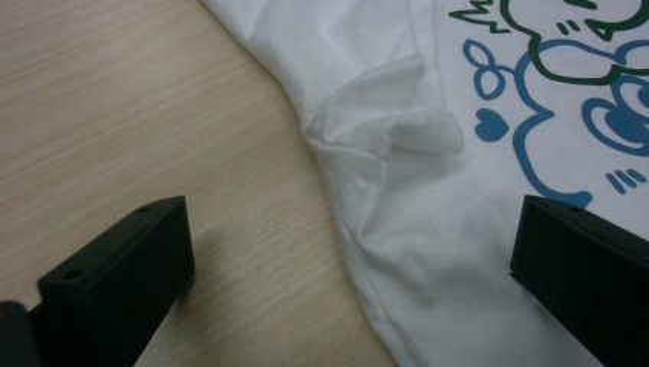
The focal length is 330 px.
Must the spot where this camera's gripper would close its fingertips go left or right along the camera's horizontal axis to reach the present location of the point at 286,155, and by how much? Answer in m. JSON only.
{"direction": "left", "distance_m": 0.023}

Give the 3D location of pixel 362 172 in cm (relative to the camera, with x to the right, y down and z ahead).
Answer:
(1.0, -0.3, 9.2)

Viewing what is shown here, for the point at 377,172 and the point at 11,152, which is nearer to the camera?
the point at 377,172

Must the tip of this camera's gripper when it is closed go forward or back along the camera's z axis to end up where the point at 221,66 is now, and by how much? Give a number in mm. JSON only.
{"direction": "forward", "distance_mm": 23}

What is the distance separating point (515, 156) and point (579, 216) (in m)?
0.035

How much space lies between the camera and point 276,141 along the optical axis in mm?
119

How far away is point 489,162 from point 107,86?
0.144 m

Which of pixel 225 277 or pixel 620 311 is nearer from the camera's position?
pixel 620 311

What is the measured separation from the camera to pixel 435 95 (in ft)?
0.370

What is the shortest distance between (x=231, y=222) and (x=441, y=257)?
63 millimetres

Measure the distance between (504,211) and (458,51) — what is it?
7.2 cm

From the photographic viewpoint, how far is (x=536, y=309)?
0.081m

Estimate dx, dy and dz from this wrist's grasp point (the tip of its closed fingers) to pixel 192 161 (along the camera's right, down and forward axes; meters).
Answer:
(-0.056, -0.015, 0.002)

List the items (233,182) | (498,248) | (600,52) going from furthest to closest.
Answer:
(600,52) → (233,182) → (498,248)

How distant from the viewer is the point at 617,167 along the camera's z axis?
0.112 meters

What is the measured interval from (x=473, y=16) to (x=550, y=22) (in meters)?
0.034

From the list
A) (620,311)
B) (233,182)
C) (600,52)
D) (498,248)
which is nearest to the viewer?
(620,311)

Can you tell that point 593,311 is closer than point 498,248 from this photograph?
Yes

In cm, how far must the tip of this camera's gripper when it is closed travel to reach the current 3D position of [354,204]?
2.3

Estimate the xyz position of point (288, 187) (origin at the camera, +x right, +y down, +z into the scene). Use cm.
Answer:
(-1.2, 0.1, 11.1)

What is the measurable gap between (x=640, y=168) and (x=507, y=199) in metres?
0.058

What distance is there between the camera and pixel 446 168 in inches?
3.85

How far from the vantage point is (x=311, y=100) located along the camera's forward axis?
10.6 centimetres

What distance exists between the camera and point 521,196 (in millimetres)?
95

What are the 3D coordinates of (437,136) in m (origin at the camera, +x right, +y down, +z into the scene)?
(0.033, -0.014, 0.096)

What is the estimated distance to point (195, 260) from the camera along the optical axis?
0.326ft

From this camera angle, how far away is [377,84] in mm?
103
